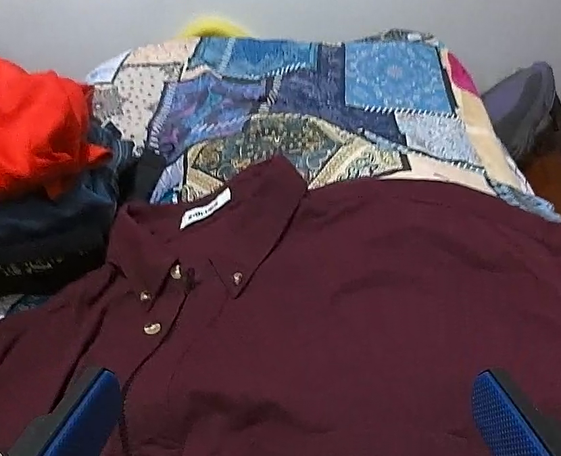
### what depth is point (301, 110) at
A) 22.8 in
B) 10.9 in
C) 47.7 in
A

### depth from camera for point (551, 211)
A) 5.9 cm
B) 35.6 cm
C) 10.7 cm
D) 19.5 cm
B

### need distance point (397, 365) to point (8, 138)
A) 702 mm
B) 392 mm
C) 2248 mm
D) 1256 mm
B

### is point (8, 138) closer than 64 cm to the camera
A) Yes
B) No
A

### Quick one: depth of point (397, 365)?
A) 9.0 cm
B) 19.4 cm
B

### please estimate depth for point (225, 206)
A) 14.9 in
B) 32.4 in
A

